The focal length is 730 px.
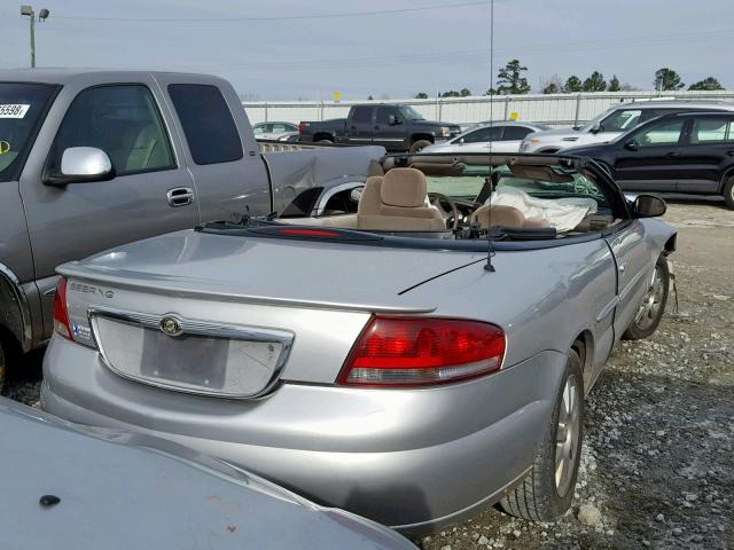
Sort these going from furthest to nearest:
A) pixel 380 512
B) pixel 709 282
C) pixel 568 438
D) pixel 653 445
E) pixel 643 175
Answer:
pixel 643 175 → pixel 709 282 → pixel 653 445 → pixel 568 438 → pixel 380 512

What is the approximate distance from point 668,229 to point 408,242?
121 inches

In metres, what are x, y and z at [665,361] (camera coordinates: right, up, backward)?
(2.04, -0.59, -4.97)

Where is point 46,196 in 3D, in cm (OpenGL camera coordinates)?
(-172, 42, -392)

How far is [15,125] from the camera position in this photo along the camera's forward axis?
4117 millimetres

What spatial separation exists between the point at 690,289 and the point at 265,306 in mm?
5915

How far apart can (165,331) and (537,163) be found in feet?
8.64

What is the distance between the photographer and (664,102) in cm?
1630

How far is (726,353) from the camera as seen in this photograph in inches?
201

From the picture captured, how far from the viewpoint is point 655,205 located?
4277 mm

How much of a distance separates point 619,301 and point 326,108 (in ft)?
116

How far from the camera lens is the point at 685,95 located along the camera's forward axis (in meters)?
31.5

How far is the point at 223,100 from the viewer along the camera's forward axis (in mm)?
5336

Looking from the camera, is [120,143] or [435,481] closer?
[435,481]

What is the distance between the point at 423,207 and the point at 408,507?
2.00 m

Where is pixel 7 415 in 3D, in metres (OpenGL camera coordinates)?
(-0.95, -0.37, -1.92)

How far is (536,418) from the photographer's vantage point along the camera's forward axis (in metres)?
2.46

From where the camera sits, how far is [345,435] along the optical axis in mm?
2117

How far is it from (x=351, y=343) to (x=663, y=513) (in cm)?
175

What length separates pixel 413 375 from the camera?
2.19 m

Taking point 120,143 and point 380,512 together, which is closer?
point 380,512

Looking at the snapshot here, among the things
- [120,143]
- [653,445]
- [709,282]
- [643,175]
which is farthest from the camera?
[643,175]

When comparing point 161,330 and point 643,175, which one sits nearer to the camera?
point 161,330
